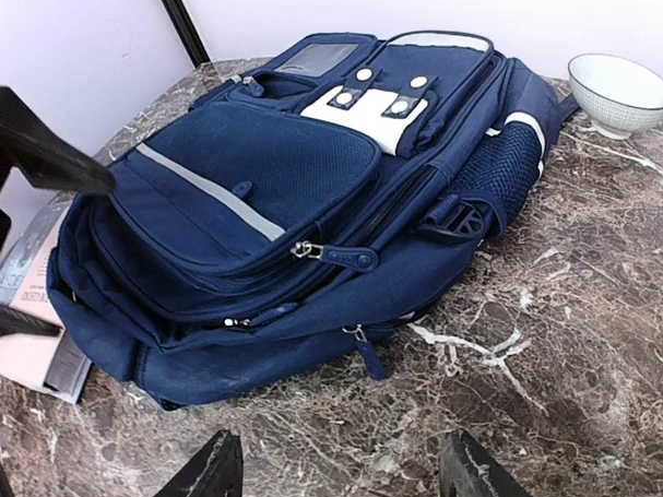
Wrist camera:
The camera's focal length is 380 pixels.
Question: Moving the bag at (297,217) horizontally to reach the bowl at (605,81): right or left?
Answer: right

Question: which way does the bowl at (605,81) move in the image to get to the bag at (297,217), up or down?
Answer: down

